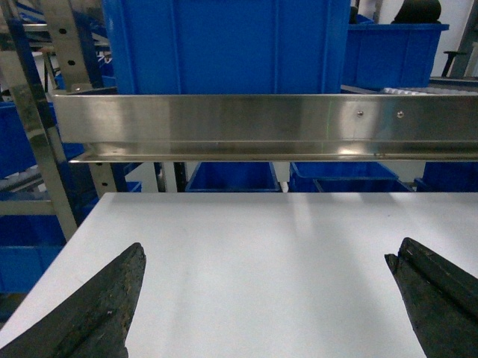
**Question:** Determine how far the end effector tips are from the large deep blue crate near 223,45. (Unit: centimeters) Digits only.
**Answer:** 37.6

